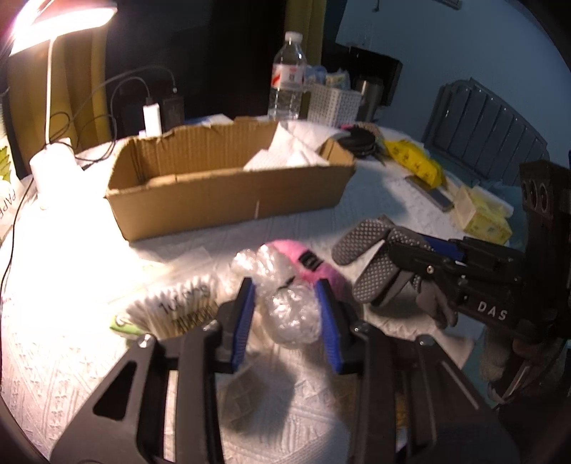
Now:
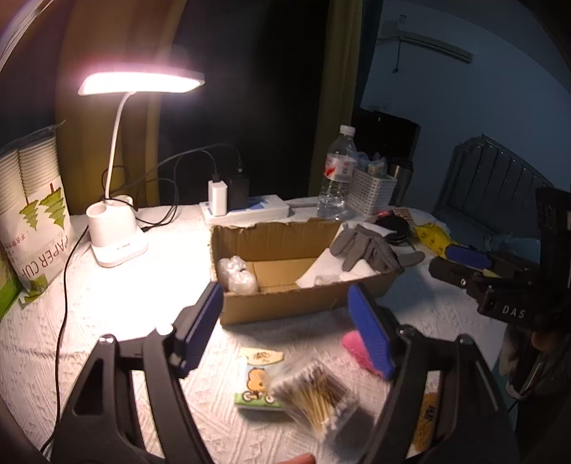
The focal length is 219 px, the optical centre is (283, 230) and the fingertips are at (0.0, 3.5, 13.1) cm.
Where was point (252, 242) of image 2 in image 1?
[172, 152]
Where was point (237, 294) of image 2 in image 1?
[119, 193]
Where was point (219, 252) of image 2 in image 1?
[140, 170]
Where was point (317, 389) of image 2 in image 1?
[189, 317]
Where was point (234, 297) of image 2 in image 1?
[116, 197]
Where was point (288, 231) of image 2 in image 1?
[212, 136]
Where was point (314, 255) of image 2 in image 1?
[247, 159]
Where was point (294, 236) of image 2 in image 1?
[221, 141]
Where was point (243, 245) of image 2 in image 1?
[163, 156]
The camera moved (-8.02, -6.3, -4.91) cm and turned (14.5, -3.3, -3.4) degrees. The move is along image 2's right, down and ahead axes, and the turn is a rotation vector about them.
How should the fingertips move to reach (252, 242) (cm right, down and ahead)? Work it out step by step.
In image 1: (172, 152)
Lens distortion: too large to triangulate
Depth ≈ 32.5 cm
Right of the camera = (x - centre x) * depth / focal length = (252 - 283) * 32.5 / 219 = -4.6 cm
Down from the camera = (y - centre y) * depth / focal length = (242 - 230) * 32.5 / 219 = 1.8 cm
From the fingertips = (right, down, depth) - fingertips = (-4.6, 1.8, 32.5) - (0.0, 3.5, 13.1) = (-4.6, -1.7, 19.4) cm
Between the fingers? no
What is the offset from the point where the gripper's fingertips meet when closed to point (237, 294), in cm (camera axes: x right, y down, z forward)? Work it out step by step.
In image 1: (119, 193)
Lens distortion: too large to triangulate
Depth ≈ 20.0 cm
Right of the camera ≈ -4.4 cm
Down from the camera ≈ 6.2 cm
From the fingertips = (right, down, depth) - fingertips = (-4.4, 6.2, 20.0) - (0.0, 3.5, 13.1) = (-4.4, 2.7, 6.9) cm
Between the fingers? no
